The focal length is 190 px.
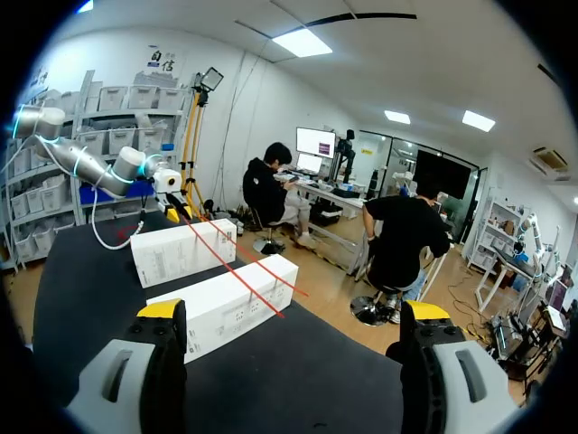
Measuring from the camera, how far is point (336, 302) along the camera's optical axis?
1.51 metres

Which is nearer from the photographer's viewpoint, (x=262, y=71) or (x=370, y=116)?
(x=262, y=71)

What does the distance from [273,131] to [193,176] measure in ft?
5.25

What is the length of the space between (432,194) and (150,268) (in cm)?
157.0

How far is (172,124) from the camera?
1.69m

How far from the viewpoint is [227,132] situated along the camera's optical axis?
7.946 feet

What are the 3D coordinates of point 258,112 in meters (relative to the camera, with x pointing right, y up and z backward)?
(-0.569, 1.754, -2.686)

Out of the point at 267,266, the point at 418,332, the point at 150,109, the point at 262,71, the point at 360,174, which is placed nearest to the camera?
the point at 418,332

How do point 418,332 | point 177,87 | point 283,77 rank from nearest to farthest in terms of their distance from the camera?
point 418,332 < point 177,87 < point 283,77

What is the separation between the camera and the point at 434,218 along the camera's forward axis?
0.99m

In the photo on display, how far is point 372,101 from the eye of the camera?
3.26 metres

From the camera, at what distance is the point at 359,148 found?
17.787ft

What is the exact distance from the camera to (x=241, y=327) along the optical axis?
29.3 cm

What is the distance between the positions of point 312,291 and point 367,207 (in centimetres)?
86.6

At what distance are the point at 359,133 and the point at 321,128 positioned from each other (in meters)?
2.03

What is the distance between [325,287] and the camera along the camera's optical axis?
1.69 m

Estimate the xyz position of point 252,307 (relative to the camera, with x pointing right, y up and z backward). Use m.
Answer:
(-0.071, -0.147, -0.295)

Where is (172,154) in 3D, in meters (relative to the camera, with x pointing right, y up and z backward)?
(-1.206, 0.669, -1.537)

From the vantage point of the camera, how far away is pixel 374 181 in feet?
15.39

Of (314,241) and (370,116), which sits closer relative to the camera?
(314,241)

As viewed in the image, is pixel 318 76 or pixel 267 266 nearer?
pixel 267 266

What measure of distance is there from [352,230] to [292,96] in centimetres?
276.3

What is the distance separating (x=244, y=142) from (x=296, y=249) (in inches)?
71.36
